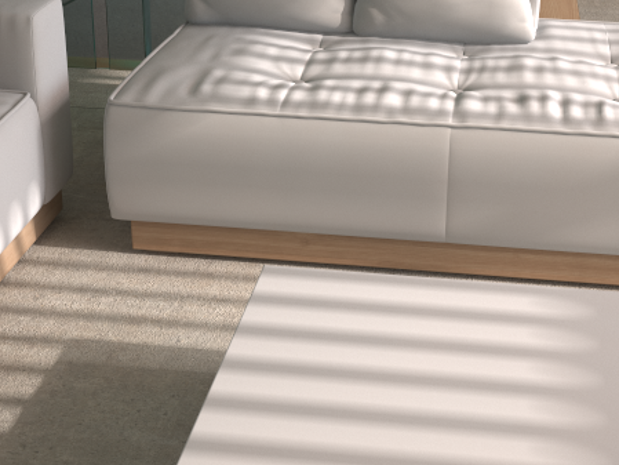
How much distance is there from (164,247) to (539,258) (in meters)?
0.88

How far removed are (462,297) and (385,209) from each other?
0.54 meters

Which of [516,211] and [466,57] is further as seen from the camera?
[466,57]

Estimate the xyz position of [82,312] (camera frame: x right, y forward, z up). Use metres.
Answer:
(-0.49, 2.69, -0.17)

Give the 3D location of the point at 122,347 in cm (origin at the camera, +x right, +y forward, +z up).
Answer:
(-39, 256, -23)

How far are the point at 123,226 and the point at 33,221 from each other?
0.76 feet

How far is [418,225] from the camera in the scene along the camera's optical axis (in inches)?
108

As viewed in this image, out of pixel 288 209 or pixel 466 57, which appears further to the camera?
pixel 466 57

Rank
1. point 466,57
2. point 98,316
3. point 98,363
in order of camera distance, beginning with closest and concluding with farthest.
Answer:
1. point 98,363
2. point 98,316
3. point 466,57

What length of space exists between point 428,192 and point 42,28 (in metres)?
0.96

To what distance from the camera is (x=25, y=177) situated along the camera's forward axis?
109 inches

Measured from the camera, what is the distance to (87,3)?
13.5ft

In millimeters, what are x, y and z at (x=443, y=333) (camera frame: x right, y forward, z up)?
(231, 2119, -172)

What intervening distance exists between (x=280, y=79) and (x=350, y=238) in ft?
1.41

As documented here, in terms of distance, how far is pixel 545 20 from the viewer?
345 cm

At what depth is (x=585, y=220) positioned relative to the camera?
105 inches

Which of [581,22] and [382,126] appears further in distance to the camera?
[581,22]

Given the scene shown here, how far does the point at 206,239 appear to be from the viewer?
9.49 ft

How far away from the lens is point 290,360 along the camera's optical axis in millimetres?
2042

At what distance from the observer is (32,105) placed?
9.18 feet

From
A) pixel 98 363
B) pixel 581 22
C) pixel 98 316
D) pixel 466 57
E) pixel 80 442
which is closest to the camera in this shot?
pixel 80 442

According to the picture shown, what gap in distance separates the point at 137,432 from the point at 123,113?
0.79m

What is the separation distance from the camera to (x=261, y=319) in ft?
7.10
